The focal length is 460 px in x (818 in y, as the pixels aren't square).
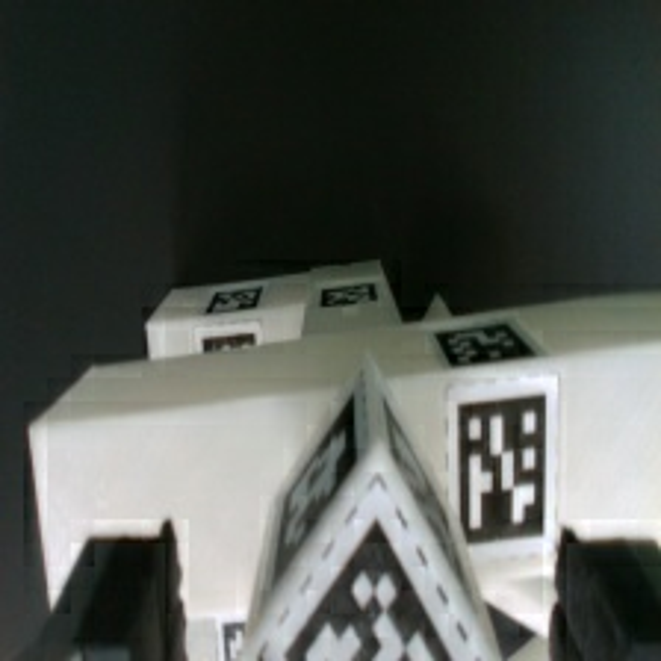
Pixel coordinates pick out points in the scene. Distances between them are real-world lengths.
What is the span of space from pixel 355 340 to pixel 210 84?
10.6cm

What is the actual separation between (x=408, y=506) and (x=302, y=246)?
137mm

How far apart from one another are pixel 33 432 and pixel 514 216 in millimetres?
177

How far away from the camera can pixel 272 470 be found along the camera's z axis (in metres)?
0.11

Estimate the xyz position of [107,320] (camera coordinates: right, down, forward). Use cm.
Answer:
(-9.9, -0.1, 20.3)

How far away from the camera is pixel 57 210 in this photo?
197mm

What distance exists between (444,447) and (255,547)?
46 millimetres

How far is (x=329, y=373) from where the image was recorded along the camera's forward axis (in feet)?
0.36

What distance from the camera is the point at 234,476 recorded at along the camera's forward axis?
107 millimetres

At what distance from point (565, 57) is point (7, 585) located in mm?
281

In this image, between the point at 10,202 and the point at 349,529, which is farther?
the point at 10,202

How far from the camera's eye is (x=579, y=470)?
0.11 meters

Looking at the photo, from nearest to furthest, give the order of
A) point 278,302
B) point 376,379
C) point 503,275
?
point 376,379 → point 278,302 → point 503,275

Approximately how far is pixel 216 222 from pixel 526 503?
0.14 meters

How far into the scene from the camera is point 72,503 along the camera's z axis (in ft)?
0.35

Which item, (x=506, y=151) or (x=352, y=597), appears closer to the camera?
(x=352, y=597)

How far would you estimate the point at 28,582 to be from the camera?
0.22 m

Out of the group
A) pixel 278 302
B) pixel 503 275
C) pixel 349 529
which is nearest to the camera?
pixel 349 529

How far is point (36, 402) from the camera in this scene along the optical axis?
0.21 m

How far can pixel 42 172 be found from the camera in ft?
0.64

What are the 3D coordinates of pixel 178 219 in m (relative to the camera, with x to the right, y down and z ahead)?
(-0.067, -0.025, 0.198)

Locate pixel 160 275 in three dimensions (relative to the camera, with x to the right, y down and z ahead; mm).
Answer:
(-75, -12, 201)

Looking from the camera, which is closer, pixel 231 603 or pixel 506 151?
pixel 231 603
